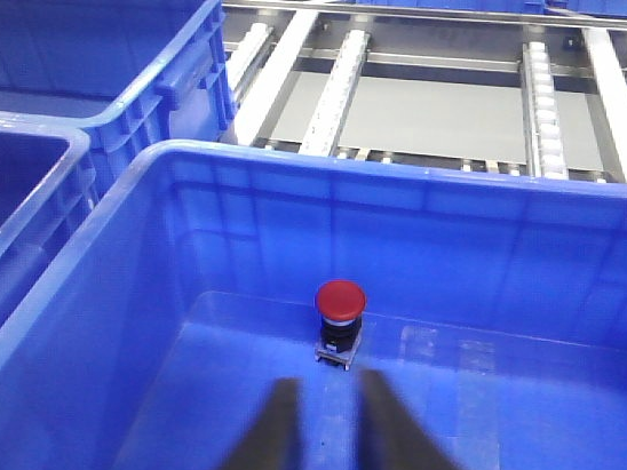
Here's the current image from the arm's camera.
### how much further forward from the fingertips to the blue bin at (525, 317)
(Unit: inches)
Around 13.0 in.

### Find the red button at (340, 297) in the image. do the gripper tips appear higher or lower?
Lower.

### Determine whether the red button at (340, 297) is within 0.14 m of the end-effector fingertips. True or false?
False.

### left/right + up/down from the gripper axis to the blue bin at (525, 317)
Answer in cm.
Right: 16.8 cm and down: 13.9 cm.

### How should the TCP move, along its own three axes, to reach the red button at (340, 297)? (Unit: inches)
Right: 0.5 in, down: 4.2 in and forward: 11.6 in.

